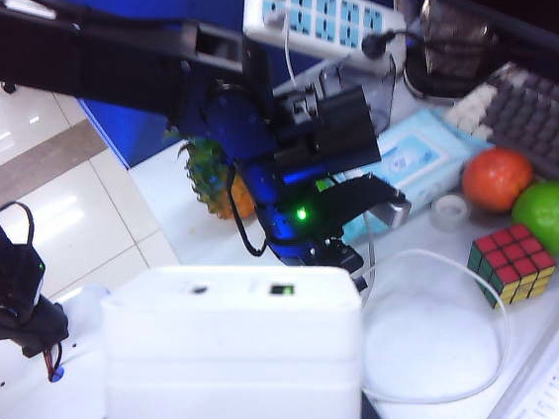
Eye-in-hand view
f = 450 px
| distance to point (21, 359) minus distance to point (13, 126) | -172 centimetres |
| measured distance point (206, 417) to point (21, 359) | 58 centimetres |
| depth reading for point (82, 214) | 178 centimetres |
